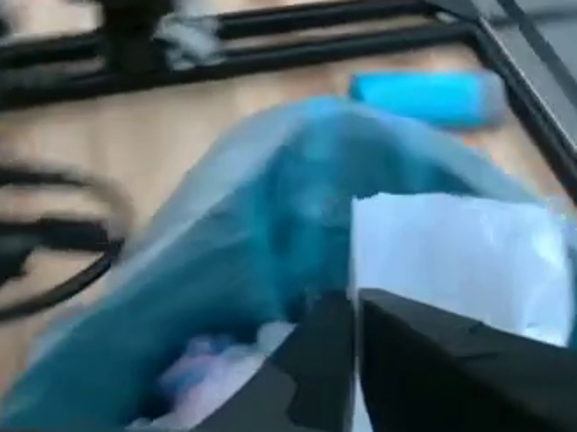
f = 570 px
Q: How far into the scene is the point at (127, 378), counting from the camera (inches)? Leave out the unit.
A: 8.9
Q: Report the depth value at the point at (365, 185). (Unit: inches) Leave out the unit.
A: 9.5
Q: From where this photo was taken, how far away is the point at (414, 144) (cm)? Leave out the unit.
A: 23.8
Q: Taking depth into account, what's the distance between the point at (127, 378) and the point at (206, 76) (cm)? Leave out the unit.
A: 40.3
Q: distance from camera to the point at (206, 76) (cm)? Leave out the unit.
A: 57.2
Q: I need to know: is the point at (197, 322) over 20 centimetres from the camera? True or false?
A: True
